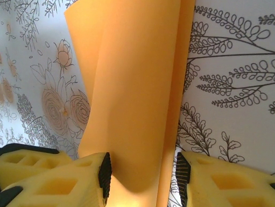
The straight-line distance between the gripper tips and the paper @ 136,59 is 5cm.
